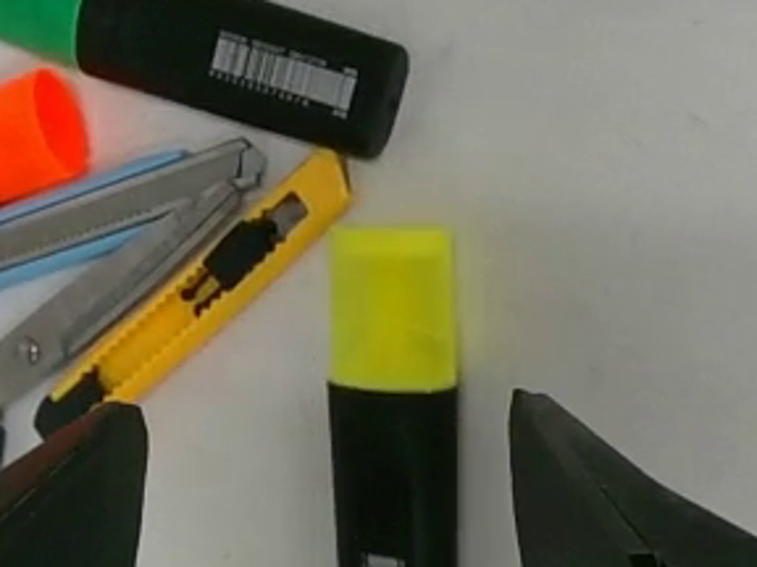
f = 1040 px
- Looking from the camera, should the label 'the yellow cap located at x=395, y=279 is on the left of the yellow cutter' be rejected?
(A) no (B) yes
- (B) yes
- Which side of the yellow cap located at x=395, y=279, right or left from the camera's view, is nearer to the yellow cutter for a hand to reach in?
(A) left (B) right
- (A) left
